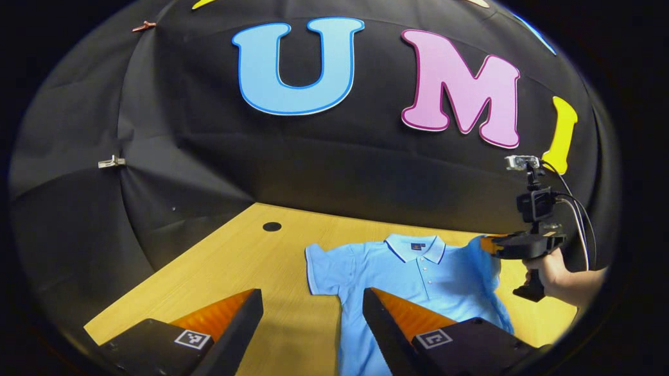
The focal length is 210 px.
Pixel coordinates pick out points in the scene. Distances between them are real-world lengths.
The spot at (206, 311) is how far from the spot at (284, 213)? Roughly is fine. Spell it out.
five hundred thirty-one millimetres
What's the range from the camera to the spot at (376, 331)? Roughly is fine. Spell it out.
one hundred two millimetres
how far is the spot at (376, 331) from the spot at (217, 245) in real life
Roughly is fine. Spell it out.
four hundred sixty millimetres
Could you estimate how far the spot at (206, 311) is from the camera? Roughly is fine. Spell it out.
eighty-eight millimetres
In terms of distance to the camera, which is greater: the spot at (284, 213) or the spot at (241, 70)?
the spot at (284, 213)
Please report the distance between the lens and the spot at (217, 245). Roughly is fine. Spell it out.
four hundred thirty-two millimetres
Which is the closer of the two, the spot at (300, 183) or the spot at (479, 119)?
the spot at (479, 119)
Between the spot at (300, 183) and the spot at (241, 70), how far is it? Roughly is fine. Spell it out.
three hundred ninety-two millimetres
